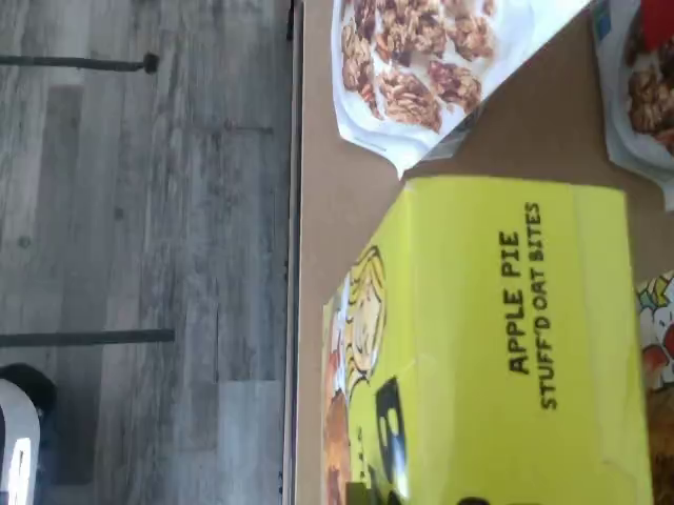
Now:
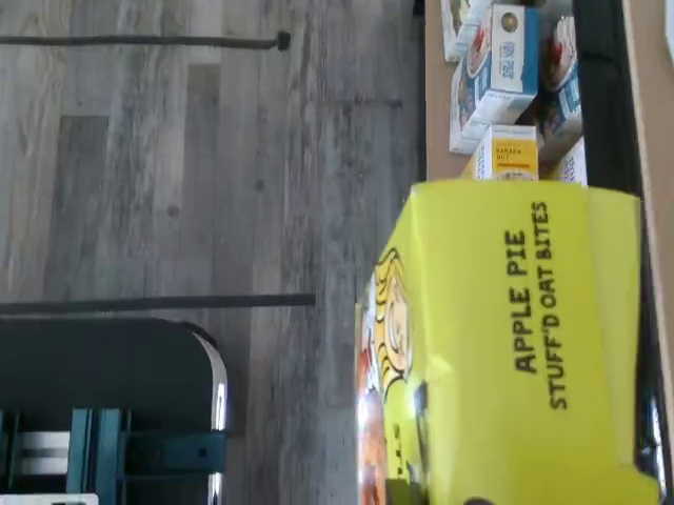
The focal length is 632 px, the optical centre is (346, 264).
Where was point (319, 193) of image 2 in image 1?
[183, 222]
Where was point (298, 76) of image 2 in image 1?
[166, 100]
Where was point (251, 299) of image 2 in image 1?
[104, 336]
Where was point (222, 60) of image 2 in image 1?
[86, 82]
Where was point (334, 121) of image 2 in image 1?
[202, 148]
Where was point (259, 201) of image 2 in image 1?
[118, 231]
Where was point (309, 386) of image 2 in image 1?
[162, 428]
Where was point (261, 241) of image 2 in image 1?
[118, 273]
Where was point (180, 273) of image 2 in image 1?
[28, 307]
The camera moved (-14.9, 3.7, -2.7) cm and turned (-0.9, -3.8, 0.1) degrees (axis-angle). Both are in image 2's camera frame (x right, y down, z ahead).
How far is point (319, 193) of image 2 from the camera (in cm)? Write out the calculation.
Same point in image 1: (183, 222)
Lens distortion: small
With the camera's turn undone = (183, 222) rotated by (0.9, 3.8, -0.1) degrees = (227, 213)
Parallax in x = 227 − 319 = -92 px
Pixels from centre = 227 − 346 = -119 px
Depth = (focal length × move right − pixels from centre × move ahead) / parallax = (632 × (-14.9) − (-119) × (-2.7)) / (-92) = (-9416.8 − 321.3) / (-92) = -9738.1 / (-92) = 105.8 cm
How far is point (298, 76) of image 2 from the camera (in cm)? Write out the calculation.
Same point in image 1: (166, 100)
Lens distortion: small
With the camera's turn undone = (166, 100) rotated by (0.9, 3.8, -0.1) degrees = (210, 92)
Parallax in x = 210 − 298 = -88 px
Pixels from centre = 210 − 346 = -136 px
Depth = (focal length × move right − pixels from centre × move ahead) / parallax = (632 × (-14.9) − (-136) × (-2.7)) / (-88) = (-9416.8 − 367.2) / (-88) = -9784 / (-88) = 111.2 cm
